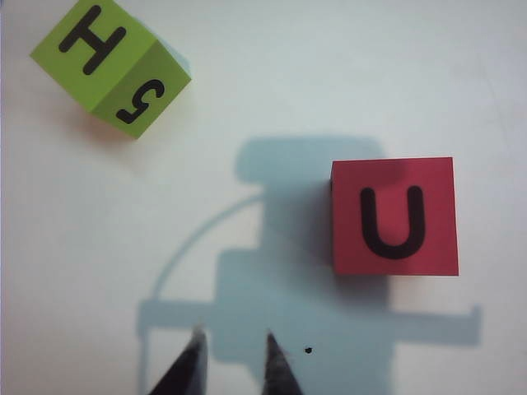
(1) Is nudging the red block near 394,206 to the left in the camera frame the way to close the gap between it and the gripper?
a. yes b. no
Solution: a. yes
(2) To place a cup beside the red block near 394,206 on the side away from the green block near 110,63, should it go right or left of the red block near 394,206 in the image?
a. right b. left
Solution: a. right
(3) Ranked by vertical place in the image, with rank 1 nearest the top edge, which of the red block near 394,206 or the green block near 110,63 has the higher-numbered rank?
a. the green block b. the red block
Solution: b. the red block
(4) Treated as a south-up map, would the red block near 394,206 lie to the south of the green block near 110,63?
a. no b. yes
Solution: a. no
